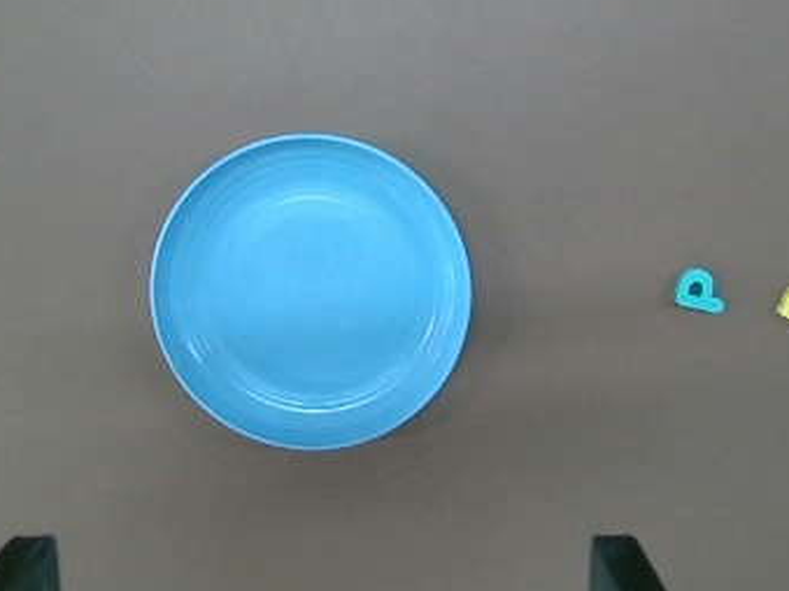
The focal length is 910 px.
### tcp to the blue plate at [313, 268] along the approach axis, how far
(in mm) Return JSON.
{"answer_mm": 409}

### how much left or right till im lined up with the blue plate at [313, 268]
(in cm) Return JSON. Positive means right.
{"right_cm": -3.6}

